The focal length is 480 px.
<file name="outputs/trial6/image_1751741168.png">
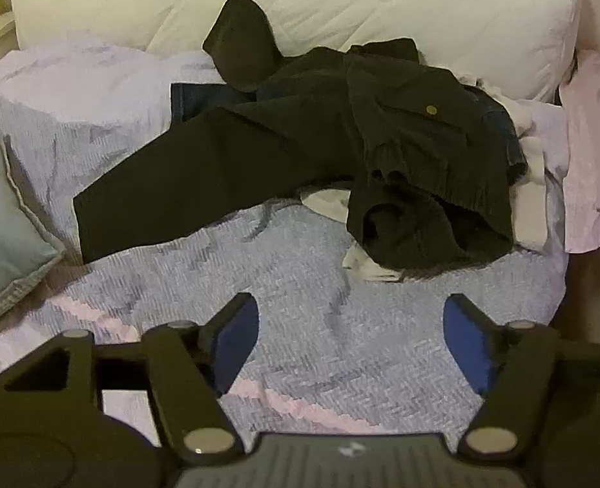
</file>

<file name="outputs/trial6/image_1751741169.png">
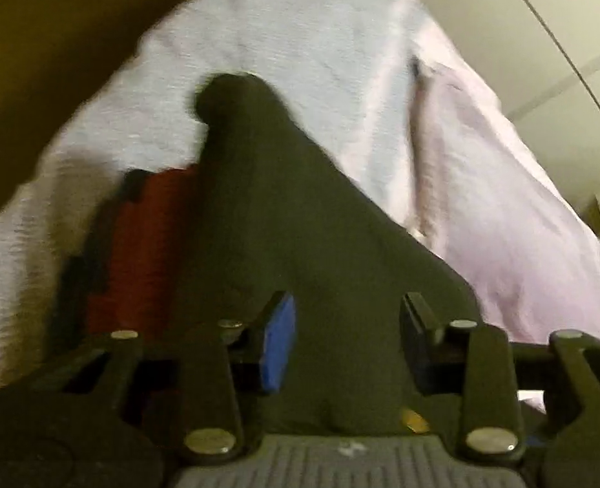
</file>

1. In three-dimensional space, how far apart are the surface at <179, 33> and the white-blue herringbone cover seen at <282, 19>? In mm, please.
149
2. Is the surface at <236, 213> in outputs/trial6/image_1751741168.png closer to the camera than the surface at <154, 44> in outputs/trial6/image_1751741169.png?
No
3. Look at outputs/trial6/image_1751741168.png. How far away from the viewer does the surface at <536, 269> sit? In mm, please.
568
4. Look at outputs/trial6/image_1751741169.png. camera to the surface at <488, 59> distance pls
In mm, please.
1643
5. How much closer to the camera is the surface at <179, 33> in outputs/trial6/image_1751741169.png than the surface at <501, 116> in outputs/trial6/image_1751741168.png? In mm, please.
198
